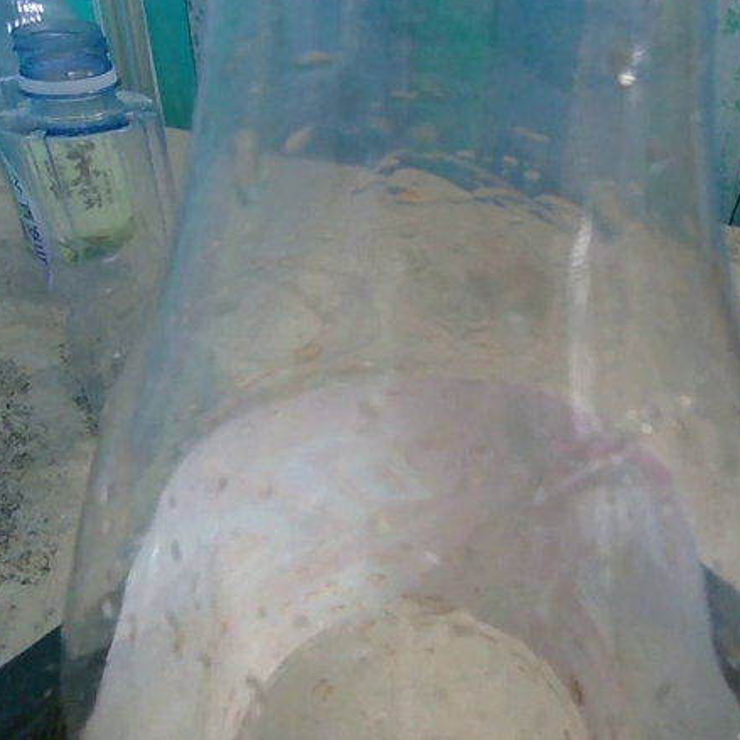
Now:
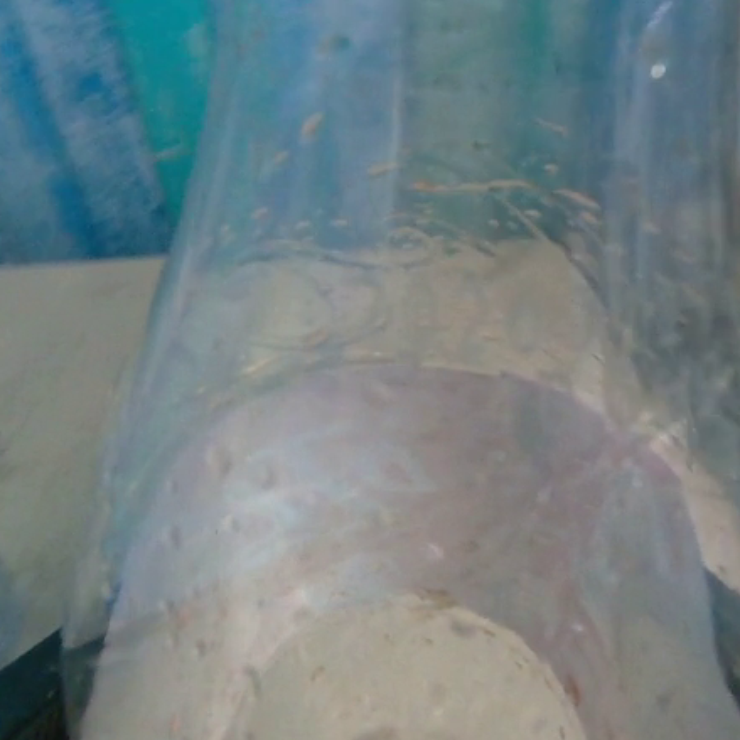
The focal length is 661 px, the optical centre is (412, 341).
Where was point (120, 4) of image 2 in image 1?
out of view
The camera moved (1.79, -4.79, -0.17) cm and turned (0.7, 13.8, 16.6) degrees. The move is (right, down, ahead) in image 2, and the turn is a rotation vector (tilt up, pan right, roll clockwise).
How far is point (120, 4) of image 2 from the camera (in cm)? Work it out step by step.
Match in image 1: out of view, so can't triangulate
Depth ≈ 53.5 cm
